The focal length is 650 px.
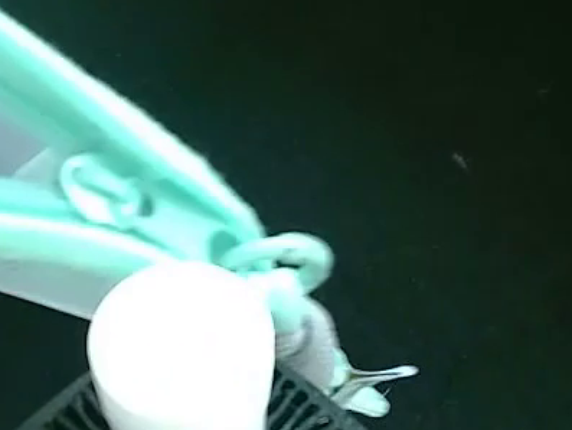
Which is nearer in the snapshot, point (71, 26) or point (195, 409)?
point (195, 409)

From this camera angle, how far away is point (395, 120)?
1.234ft

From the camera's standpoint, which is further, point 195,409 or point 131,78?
point 131,78

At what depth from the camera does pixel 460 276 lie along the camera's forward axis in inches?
12.99

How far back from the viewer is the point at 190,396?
8.5 cm

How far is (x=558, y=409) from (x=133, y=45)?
0.999 feet

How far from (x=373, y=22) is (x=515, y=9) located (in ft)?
0.271

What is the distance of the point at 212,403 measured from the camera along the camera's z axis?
8.5 cm

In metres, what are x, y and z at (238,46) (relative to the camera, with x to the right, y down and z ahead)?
(-0.029, -0.103, 0.405)

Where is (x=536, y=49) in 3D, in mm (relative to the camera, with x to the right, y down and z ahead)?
(142, -94, 398)

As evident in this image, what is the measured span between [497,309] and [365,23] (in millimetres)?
192

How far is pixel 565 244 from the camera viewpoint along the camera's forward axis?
337 millimetres

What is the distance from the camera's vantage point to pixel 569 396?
11.86 inches

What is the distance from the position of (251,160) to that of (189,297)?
0.272 metres

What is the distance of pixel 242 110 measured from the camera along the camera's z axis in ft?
1.252

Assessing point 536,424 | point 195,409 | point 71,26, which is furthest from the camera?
point 71,26

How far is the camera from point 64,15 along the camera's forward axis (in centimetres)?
41.3
